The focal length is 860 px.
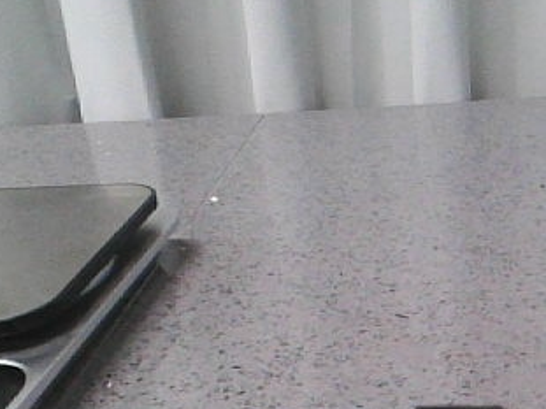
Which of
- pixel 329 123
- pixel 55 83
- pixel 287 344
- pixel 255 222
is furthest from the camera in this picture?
pixel 55 83

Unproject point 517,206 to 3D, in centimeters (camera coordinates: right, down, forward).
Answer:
(13.3, 0.1, 46.1)

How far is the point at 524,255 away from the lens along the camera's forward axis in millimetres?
400

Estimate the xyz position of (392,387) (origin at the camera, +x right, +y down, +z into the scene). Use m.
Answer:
(0.043, 0.067, 0.310)

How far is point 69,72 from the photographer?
30.98 inches

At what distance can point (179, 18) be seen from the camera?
0.730 metres

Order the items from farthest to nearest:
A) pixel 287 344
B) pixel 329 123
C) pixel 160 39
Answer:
pixel 160 39 > pixel 329 123 > pixel 287 344

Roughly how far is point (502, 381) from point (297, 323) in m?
0.096

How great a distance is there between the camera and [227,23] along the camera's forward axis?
72.5 cm

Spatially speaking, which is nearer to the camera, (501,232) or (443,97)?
(501,232)

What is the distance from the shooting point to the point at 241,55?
0.729 m

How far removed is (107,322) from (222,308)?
0.050 metres

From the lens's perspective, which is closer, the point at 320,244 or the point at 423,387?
the point at 423,387

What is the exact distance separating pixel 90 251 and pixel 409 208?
186 mm

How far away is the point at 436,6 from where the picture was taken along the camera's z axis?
667 millimetres

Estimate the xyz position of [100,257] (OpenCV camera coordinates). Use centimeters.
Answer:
(-7.1, 2.2, 37.0)

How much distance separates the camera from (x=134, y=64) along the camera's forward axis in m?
0.720

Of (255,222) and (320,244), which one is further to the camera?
(255,222)

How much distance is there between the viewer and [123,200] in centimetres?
42.8

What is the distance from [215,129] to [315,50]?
0.358 ft

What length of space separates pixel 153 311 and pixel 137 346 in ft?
0.106

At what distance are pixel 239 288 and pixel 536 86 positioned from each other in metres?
0.393

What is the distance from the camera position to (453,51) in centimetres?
67.9
